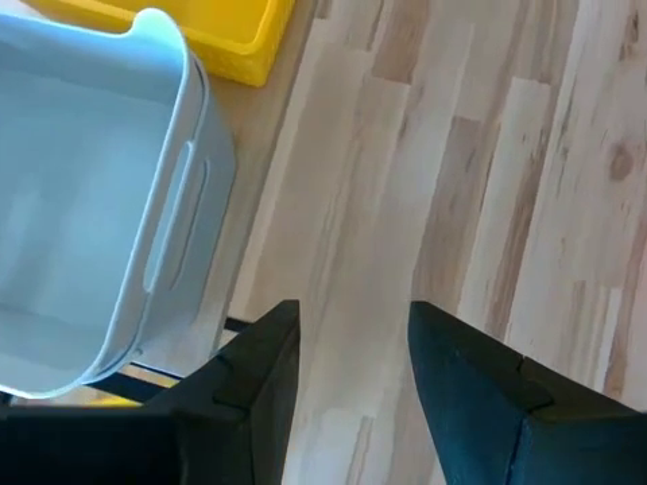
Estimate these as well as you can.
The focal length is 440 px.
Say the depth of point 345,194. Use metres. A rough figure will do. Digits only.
0.40
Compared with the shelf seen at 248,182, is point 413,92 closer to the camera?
No.
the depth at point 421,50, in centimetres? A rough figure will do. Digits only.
41
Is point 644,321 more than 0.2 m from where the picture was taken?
Yes.
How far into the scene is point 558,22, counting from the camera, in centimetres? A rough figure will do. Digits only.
41
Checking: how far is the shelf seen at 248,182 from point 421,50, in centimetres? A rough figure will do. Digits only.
26
